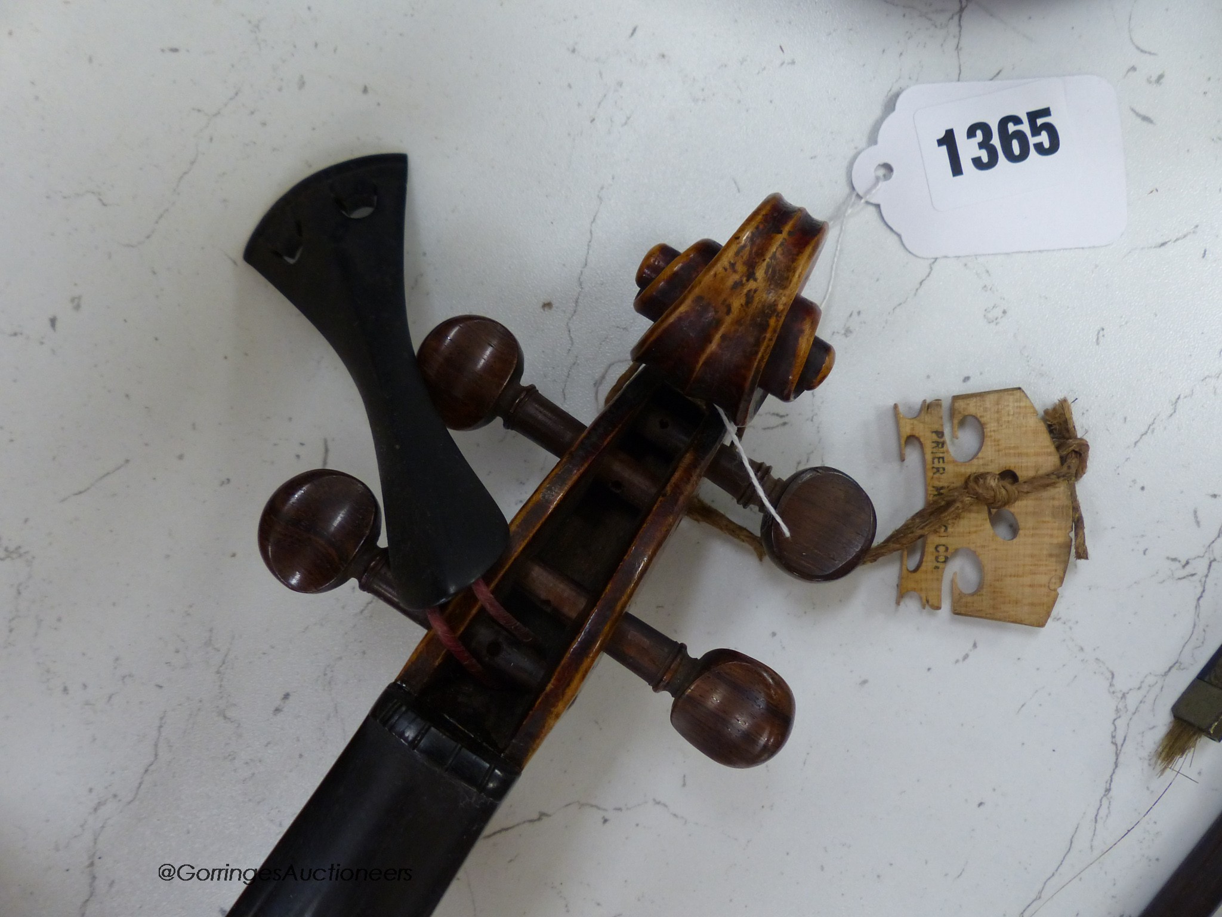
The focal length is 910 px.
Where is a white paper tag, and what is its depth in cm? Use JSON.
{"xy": [1000, 166], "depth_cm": 16.9}
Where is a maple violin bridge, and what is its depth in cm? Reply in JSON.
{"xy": [974, 531], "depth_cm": 16.4}
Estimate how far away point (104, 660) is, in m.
0.157
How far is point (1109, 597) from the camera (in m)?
0.171
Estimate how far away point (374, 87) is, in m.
0.158
